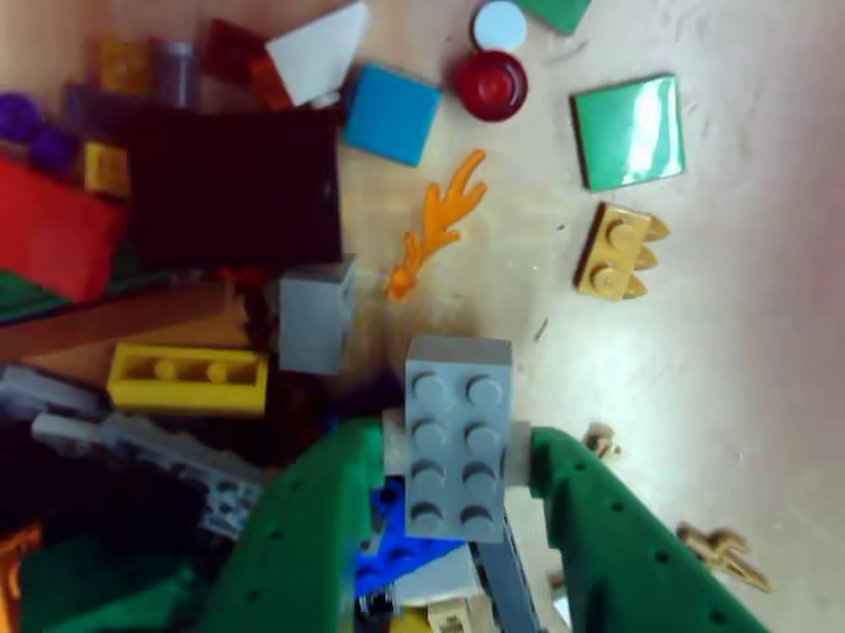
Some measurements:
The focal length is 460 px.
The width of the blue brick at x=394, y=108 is 20 mm.
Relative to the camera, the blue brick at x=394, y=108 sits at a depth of 117 mm.
